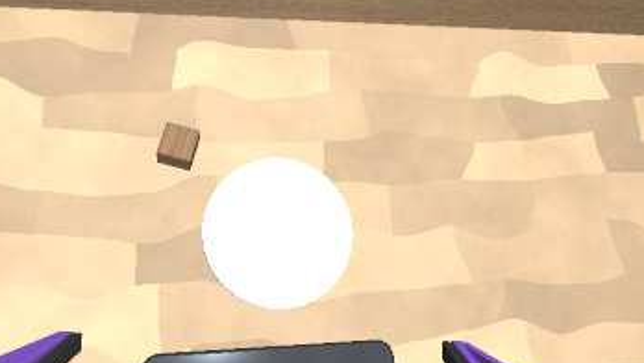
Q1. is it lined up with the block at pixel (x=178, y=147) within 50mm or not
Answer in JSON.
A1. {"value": false}

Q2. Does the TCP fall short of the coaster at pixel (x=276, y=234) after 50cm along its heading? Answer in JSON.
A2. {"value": false}

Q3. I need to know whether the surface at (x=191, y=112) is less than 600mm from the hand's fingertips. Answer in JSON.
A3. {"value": true}

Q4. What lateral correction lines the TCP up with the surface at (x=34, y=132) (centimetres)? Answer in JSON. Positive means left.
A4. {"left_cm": 15.4}

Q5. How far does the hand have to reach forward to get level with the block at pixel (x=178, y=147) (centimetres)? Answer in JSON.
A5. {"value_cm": 20.4}

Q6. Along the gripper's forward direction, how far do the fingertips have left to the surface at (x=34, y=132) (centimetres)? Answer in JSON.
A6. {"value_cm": 21.2}

